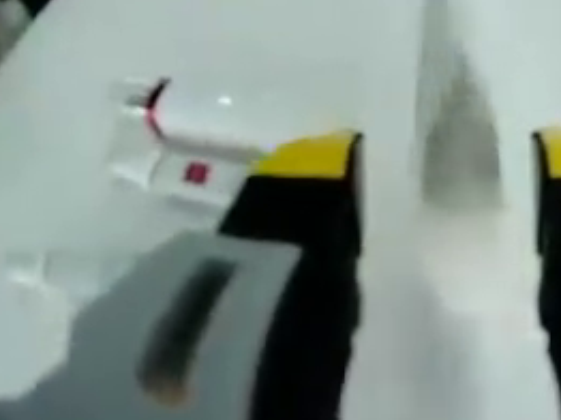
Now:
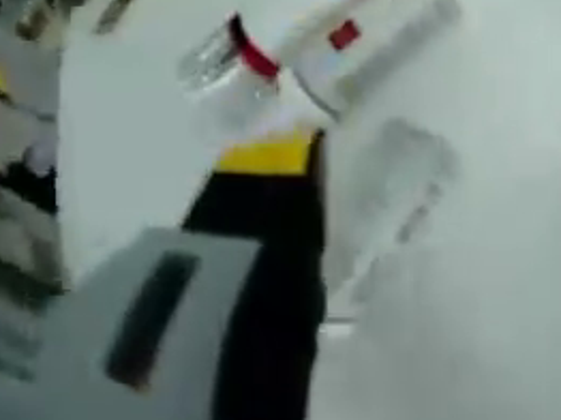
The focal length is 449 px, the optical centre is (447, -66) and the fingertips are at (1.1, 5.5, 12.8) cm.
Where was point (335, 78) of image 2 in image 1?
[168, 191]
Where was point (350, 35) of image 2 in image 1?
[199, 176]
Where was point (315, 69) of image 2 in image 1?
[167, 173]
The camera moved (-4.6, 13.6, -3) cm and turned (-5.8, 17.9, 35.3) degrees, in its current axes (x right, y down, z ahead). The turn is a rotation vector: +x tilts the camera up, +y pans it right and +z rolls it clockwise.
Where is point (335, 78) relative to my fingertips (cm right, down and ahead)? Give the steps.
Same point in image 1: (168, 191)
Lens distortion: too large to triangulate
Depth ≈ 18.6 cm
Right of the camera ≈ -5.0 cm
Down from the camera ≈ 6.3 cm
From the fingertips = (right, down, depth) − fingertips = (-5.0, 6.3, 18.6) − (1.1, 5.5, 12.8) = (-6.1, 0.8, 5.8) cm
Would the fingertips close on that exact spot? no
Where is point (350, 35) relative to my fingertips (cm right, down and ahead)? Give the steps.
Same point in image 1: (199, 176)
Lens distortion: too large to triangulate
Depth ≈ 19.6 cm
Right of the camera ≈ -4.4 cm
Down from the camera ≈ 4.6 cm
From the fingertips = (right, down, depth) − fingertips = (-4.4, 4.6, 19.6) − (1.1, 5.5, 12.8) = (-5.5, -0.9, 6.8) cm
Would the fingertips close on that exact spot? no
